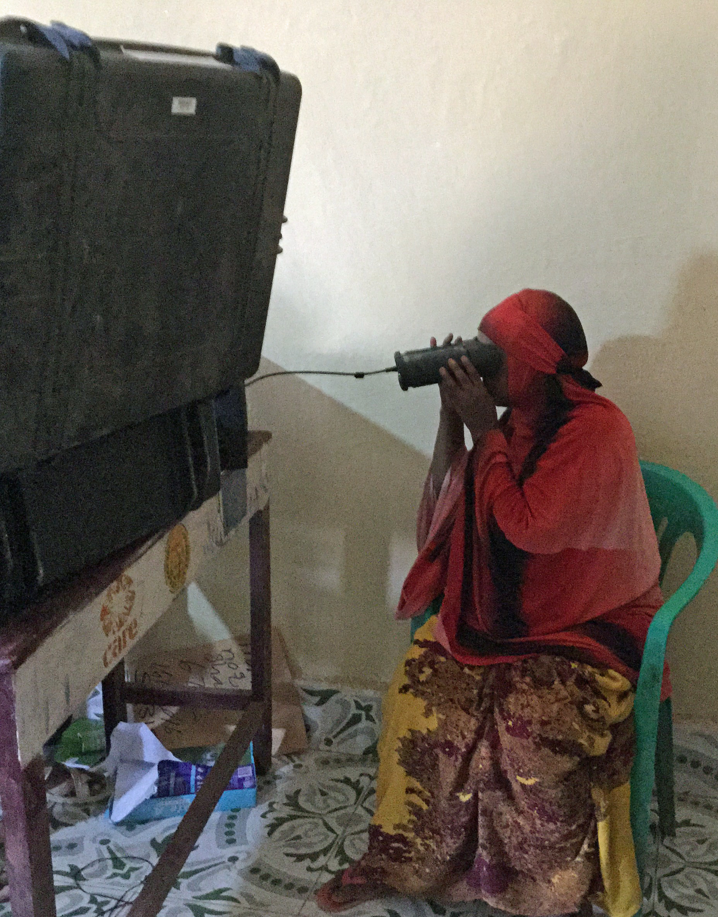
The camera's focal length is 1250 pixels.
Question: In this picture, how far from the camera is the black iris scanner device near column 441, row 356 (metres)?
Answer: 2.39 meters

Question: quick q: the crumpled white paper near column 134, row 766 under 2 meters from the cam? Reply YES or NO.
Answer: NO

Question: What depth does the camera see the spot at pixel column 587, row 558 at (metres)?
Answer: 2.40 meters

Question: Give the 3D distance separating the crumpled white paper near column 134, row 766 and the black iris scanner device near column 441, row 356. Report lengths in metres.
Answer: 1.10 meters

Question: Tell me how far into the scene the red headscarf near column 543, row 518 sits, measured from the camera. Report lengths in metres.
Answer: 2.33 meters

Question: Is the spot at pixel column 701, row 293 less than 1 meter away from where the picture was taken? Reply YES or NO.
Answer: NO

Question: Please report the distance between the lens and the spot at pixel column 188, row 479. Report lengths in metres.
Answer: 2.07 meters

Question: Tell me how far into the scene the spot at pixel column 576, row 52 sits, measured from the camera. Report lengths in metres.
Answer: 2.49 meters

